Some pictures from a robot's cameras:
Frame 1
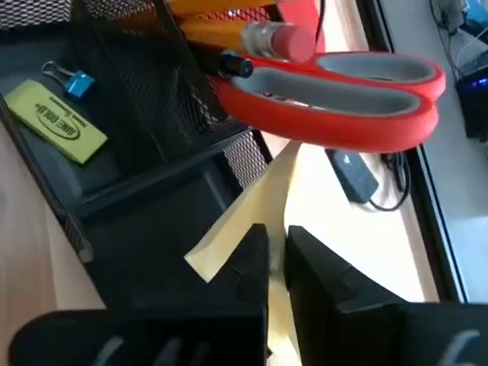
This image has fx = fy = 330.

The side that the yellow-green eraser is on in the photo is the left.
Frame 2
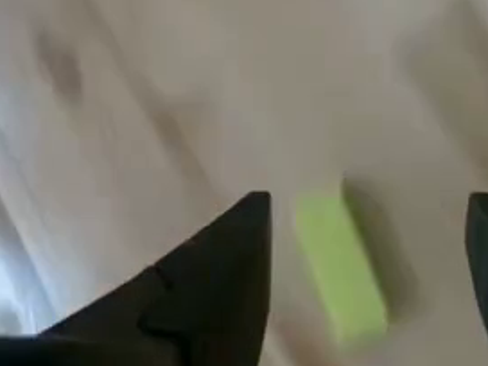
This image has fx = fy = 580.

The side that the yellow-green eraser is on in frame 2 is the right.
